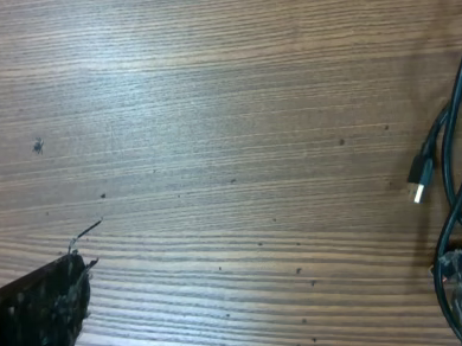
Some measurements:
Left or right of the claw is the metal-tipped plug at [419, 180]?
right
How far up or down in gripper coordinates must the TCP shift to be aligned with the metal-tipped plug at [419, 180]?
0.062 m down
